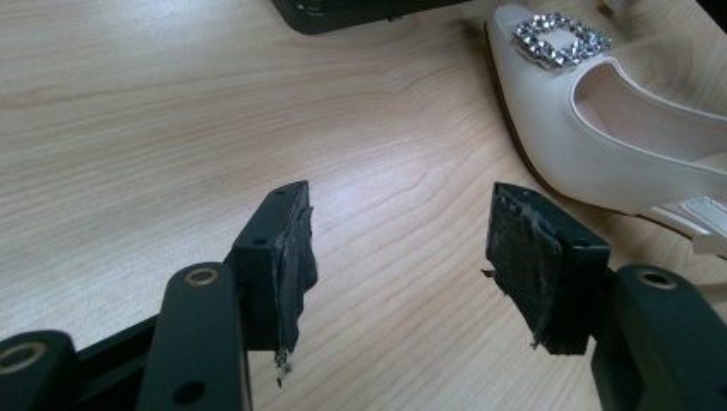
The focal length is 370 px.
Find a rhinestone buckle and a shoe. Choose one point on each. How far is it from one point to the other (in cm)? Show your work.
Rhinestone buckle: pixel (592, 43), depth ≈ 20.9 cm
Shoe: pixel (621, 149), depth ≈ 17.9 cm
Difference across the image ≈ 6.5 cm
Depth difference = 20.9 − 17.9 = 3.0 cm
Total distance = √(difference across the image² + depth difference²) = √(6.5² + 3.0²) = 7.2 cm
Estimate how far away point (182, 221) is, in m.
0.140
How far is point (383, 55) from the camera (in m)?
0.214
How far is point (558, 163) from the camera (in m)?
0.201
